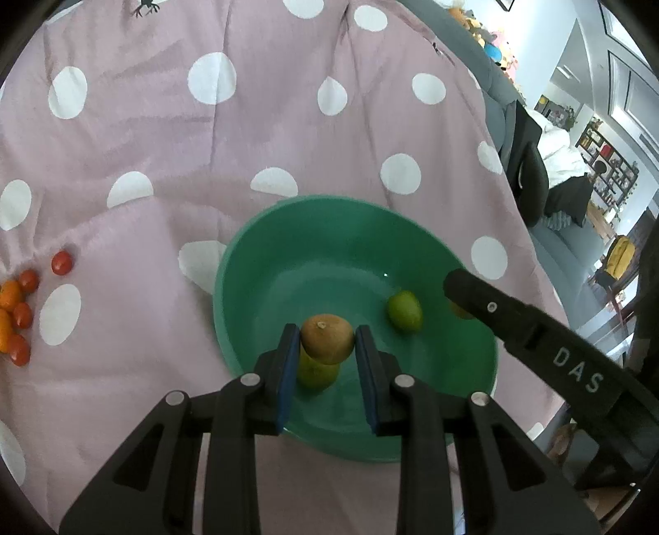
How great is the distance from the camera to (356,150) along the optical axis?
1.214ft

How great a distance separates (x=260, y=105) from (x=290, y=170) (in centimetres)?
11.0

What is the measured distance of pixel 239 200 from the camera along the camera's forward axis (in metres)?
0.295

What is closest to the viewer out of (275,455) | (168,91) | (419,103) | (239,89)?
(275,455)

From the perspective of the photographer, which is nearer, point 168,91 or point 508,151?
point 168,91

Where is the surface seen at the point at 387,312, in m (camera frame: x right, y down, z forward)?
(0.057, 0.042, 0.244)

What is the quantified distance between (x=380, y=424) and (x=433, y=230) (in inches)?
13.42

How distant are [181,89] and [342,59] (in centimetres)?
26.5

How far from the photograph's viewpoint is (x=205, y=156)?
28.4 centimetres

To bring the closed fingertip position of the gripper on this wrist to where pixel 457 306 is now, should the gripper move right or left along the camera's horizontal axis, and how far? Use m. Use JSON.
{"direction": "right", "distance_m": 0.073}

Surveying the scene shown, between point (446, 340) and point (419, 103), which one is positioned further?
point (419, 103)

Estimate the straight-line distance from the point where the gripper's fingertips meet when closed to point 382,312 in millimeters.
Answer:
124

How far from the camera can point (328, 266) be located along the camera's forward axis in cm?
25.2

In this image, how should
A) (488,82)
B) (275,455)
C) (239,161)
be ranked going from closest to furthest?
(275,455) → (239,161) → (488,82)

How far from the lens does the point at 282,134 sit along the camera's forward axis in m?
0.335

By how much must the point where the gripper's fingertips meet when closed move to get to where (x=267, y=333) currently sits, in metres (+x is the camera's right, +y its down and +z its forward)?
(-0.050, 0.016, 0.063)

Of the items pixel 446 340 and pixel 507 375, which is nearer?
pixel 446 340

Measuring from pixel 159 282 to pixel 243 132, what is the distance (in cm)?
23.2

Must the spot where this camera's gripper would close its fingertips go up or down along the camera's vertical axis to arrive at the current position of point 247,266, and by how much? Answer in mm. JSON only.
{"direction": "up", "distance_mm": 37}

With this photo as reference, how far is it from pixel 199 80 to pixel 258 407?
334mm

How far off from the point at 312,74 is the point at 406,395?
1.314 ft

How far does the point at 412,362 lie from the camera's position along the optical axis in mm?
213

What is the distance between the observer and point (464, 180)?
0.358 metres

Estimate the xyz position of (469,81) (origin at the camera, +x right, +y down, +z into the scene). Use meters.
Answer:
(0.344, -0.464, 0.422)

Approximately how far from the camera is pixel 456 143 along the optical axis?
35.7 cm

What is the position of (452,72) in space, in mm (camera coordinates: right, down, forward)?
(262, -421, 368)

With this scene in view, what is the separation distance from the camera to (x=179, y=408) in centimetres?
6.1
